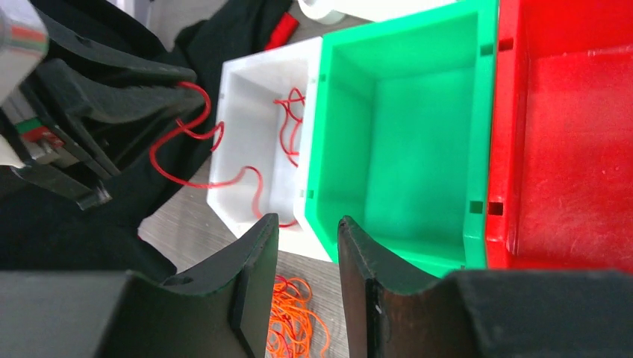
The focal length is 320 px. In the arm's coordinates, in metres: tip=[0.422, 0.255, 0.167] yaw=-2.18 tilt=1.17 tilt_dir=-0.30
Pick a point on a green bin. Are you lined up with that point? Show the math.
Green bin: pixel (398, 171)
Spot straight below the gripper: (414, 233)
Gap right in the image ≈ -0.010 m
Gap up in the image ≈ 0.054 m
Image right, in the arm's axes = (cos(yaw), sin(yaw)) = (cos(-2.18), sin(-2.18)) = (-0.572, -0.820)
Image up, in the arm's axes = (-sin(yaw), cos(yaw)) = (0.820, -0.572)
Move = gap right × image right + gap up × image up = -0.010 × (-0.572, -0.820) + 0.054 × (0.820, -0.572) = (0.050, -0.023) m
Goal = tip + move = (0.422, 0.255) + (0.050, -0.023) = (0.472, 0.232) m
Length of the move = √(0.050² + (-0.023)²) = 0.055 m
Lined up (within 0.02 m)? 0.055 ≥ 0.02, so no
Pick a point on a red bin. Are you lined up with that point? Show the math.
Red bin: pixel (559, 219)
Spot straight below the gripper: (414, 233)
Gap right in the image ≈ 0.099 m
Gap up in the image ≈ 0.007 m
Image right, in the arm's axes = (cos(yaw), sin(yaw)) = (cos(-2.18), sin(-2.18)) = (-0.572, -0.820)
Image up, in the arm's axes = (-sin(yaw), cos(yaw)) = (0.820, -0.572)
Move = gap right × image right + gap up × image up = 0.099 × (-0.572, -0.820) + 0.007 × (0.820, -0.572) = (-0.051, -0.085) m
Goal = tip + move = (0.422, 0.255) + (-0.051, -0.085) = (0.371, 0.170) m
Length of the move = √((-0.051)² + (-0.085)²) = 0.099 m
Lined up (within 0.02 m)? 0.099 ≥ 0.02, so no
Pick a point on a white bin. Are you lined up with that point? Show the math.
White bin: pixel (262, 74)
Spot straight below the gripper: (414, 233)
Gap right in the image ≈ -0.121 m
Gap up in the image ≈ 0.156 m
Image right, in the arm's axes = (cos(yaw), sin(yaw)) = (cos(-2.18), sin(-2.18)) = (-0.572, -0.820)
Image up, in the arm's axes = (-sin(yaw), cos(yaw)) = (0.820, -0.572)
Move = gap right × image right + gap up × image up = -0.121 × (-0.572, -0.820) + 0.156 × (0.820, -0.572) = (0.197, 0.010) m
Goal = tip + move = (0.422, 0.255) + (0.197, 0.010) = (0.619, 0.265) m
Length of the move = √(0.197² + 0.010²) = 0.197 m
Lined up (within 0.02 m)? 0.197 ≥ 0.02, so no
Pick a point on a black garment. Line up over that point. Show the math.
Black garment: pixel (56, 236)
Spot straight below the gripper: (414, 233)
Gap right in the image ≈ -0.257 m
Gap up in the image ≈ -0.002 m
Image right, in the arm's axes = (cos(yaw), sin(yaw)) = (cos(-2.18), sin(-2.18)) = (-0.572, -0.820)
Image up, in the arm's axes = (-sin(yaw), cos(yaw)) = (0.820, -0.572)
Move = gap right × image right + gap up × image up = -0.257 × (-0.572, -0.820) + (-0.002) × (0.820, -0.572) = (0.145, 0.212) m
Goal = tip + move = (0.422, 0.255) + (0.145, 0.212) = (0.567, 0.467) m
Length of the move = √(0.145² + 0.212²) = 0.257 m
Lined up before moving (within 0.02 m)? 0.257 ≥ 0.02, so no
